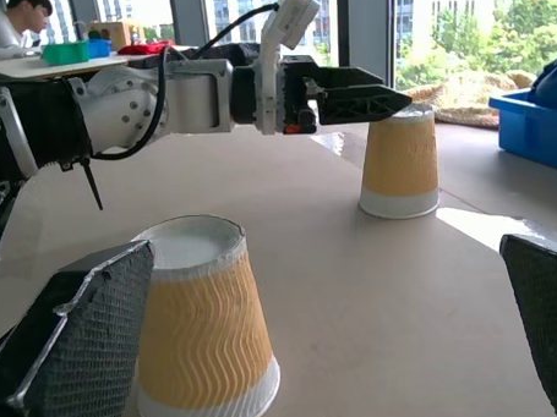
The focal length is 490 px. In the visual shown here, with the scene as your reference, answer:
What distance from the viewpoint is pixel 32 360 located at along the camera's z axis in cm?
6.0

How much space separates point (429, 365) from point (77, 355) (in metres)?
0.217

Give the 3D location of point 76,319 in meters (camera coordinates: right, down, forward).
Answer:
(-0.028, 0.016, 0.069)

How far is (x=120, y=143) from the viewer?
0.372m

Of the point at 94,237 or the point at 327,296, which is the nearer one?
the point at 327,296

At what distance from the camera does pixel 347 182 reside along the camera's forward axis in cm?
48.3

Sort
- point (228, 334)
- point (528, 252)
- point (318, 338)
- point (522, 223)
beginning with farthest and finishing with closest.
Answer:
point (522, 223)
point (318, 338)
point (228, 334)
point (528, 252)

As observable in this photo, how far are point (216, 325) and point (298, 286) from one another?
0.399 feet

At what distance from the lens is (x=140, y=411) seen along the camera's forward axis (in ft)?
0.766

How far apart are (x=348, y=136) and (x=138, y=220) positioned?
333 millimetres

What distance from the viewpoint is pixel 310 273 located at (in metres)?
0.338

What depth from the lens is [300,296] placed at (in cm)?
31.4

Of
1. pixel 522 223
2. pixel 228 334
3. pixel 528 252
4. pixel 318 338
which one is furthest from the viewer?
pixel 522 223

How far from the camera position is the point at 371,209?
41.4 centimetres

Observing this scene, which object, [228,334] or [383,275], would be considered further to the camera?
[383,275]

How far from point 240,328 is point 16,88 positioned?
0.244 meters

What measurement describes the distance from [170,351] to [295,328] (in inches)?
3.62

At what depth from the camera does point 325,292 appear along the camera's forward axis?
0.317 metres

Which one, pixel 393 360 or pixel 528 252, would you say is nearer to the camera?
pixel 528 252

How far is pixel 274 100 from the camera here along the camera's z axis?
375mm

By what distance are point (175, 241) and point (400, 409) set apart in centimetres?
13.0

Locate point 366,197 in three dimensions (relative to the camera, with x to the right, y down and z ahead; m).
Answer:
(0.076, -0.010, 0.421)

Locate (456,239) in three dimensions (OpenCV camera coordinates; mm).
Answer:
(134, 23, 365)
